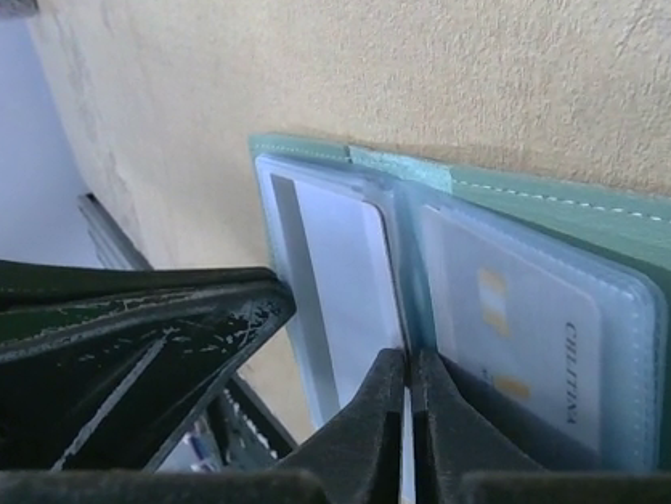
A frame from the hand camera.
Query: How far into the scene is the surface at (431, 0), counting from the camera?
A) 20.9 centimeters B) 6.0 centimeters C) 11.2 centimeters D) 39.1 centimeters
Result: C) 11.2 centimeters
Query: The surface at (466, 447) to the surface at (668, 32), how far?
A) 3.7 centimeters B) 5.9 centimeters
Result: B) 5.9 centimeters
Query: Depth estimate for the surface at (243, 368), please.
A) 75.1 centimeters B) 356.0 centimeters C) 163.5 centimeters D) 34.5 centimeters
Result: D) 34.5 centimeters
